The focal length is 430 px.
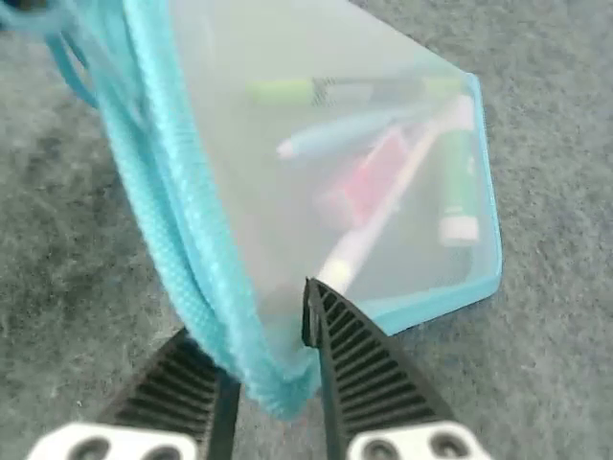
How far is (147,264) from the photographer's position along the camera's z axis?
200mm

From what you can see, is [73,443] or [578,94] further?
[578,94]

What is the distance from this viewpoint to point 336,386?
9.2cm

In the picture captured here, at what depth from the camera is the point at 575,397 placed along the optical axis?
235 mm

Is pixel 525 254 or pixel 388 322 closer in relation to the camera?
pixel 388 322

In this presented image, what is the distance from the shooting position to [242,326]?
0.324 ft

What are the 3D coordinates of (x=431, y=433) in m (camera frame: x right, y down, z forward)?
(0.020, 0.035, 0.075)

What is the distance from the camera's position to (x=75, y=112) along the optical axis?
20.9 centimetres

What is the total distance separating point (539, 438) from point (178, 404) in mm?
213

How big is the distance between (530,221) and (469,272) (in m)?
0.056

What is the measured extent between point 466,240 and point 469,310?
1.49 inches

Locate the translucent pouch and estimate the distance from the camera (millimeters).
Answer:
[288, 96], 217 millimeters

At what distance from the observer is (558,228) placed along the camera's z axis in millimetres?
261

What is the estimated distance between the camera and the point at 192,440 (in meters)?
0.077

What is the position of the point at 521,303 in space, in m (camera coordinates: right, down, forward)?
(0.115, 0.041, 0.241)

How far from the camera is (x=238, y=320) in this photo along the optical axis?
0.322 feet

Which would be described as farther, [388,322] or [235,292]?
[388,322]

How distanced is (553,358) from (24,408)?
257 mm
